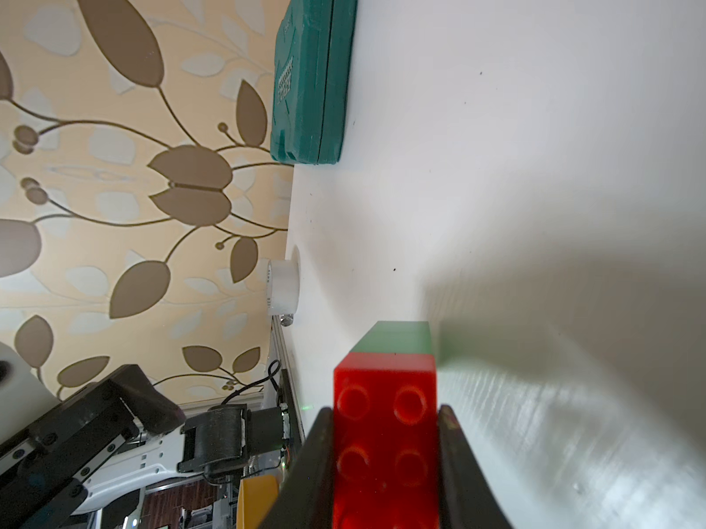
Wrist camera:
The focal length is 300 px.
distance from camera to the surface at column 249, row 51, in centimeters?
About 58.3cm from the camera.

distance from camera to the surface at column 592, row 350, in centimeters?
About 9.2cm from the camera.

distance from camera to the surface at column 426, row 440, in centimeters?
About 8.3cm from the camera.

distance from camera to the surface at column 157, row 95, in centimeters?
About 56.9cm from the camera.

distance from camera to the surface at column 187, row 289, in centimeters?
About 72.6cm from the camera.

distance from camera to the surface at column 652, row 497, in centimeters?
About 7.8cm from the camera.

